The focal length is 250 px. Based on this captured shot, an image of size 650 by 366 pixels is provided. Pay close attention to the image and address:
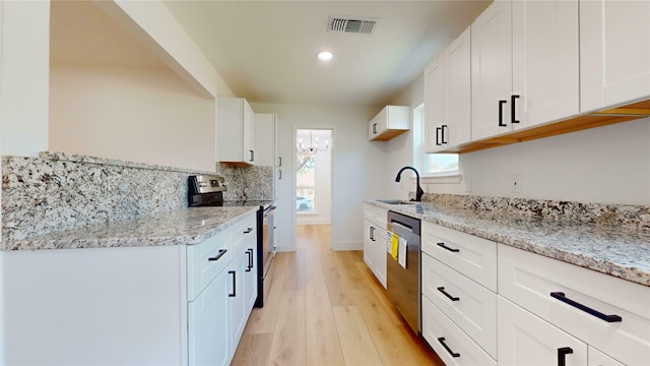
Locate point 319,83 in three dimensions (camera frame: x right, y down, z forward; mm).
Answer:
(-71, -1258, 3207)

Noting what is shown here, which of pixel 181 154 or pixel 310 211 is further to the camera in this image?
pixel 310 211

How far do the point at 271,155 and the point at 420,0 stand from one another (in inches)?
100

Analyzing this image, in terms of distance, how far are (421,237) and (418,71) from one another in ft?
6.89

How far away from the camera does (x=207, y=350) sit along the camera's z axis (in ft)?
3.39

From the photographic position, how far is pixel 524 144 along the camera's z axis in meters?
1.62

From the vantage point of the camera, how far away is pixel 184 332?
2.80ft

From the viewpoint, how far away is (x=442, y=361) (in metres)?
1.50

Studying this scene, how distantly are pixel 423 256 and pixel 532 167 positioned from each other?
87 cm

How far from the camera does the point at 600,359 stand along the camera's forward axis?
0.66 metres

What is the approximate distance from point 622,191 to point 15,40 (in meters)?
2.39

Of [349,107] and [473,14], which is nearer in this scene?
[473,14]

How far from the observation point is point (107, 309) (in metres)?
0.82

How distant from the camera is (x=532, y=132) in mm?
1401

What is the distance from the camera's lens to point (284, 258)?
11.9 ft

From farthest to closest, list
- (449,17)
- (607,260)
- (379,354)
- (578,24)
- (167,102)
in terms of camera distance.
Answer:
(167,102)
(449,17)
(379,354)
(578,24)
(607,260)

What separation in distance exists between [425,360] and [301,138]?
5.74 meters

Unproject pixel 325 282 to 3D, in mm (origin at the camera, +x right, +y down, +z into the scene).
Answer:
(6, 1090, 2779)

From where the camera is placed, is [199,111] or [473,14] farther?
[199,111]

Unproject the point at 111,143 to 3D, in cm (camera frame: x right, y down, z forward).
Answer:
(-225, -41, 266)

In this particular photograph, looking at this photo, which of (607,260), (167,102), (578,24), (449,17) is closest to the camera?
(607,260)

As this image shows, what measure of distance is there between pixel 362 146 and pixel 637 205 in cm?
324

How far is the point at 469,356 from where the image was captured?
3.84 feet
